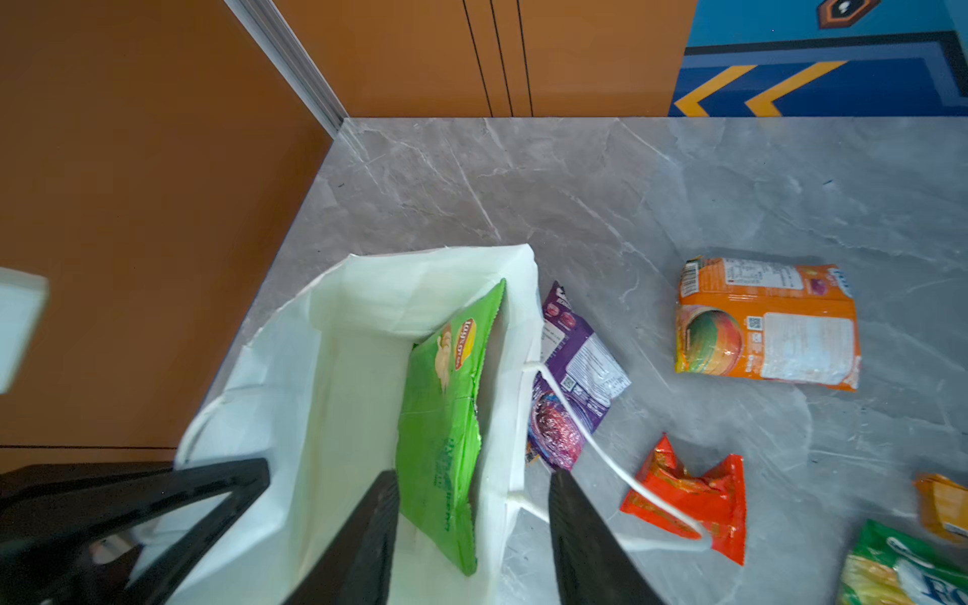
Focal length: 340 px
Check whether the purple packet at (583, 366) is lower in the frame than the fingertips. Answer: No.
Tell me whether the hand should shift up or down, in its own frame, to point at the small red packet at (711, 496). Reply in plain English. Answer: In the gripper frame, pointing straight at the small red packet at (711, 496) requires the gripper to move down.
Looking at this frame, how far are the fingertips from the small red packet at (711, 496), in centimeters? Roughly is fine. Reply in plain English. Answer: The small red packet at (711, 496) lies roughly 30 cm from the fingertips.
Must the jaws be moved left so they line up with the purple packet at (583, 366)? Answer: No.
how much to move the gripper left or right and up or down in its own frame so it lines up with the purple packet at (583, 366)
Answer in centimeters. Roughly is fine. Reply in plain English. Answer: The in-plane displacement from the gripper axis to the purple packet at (583, 366) amounts to 12 cm to the right and 13 cm down.
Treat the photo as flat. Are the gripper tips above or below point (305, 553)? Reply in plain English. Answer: In the photo, the gripper tips are above point (305, 553).
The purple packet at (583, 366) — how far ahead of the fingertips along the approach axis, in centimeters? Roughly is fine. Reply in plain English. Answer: The along-axis distance from the fingertips to the purple packet at (583, 366) works out to 22 cm.
